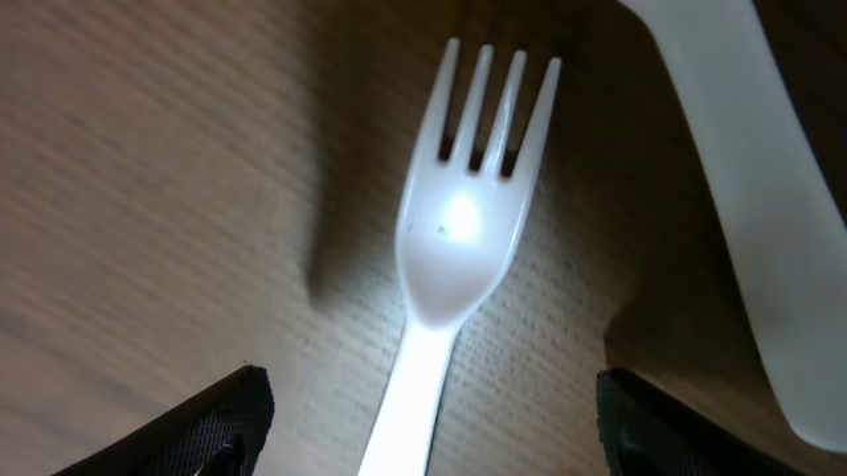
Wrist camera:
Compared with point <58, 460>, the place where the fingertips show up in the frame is higher.
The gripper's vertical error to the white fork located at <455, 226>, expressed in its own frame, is 1.3 inches up.
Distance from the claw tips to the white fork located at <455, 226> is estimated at 1.5 inches.
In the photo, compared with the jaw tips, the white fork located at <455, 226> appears higher.
